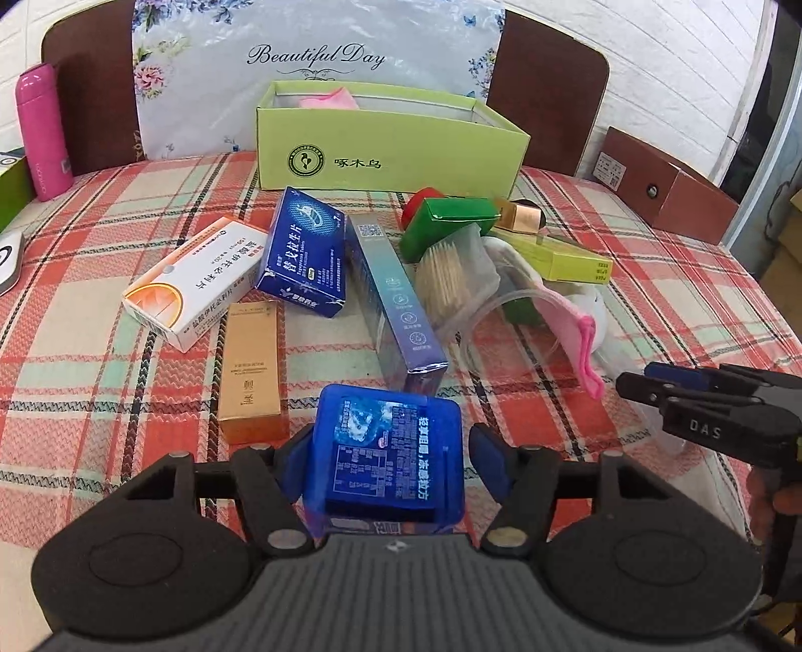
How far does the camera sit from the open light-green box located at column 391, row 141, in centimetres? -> 32.4 centimetres
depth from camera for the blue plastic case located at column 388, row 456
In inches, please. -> 4.7 inches
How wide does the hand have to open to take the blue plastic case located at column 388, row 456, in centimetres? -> 5.3 centimetres
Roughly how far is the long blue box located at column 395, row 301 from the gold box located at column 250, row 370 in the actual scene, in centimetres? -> 8.6 centimetres
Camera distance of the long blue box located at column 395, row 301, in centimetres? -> 20.5 centimetres
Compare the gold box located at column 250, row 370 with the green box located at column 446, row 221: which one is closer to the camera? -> The gold box
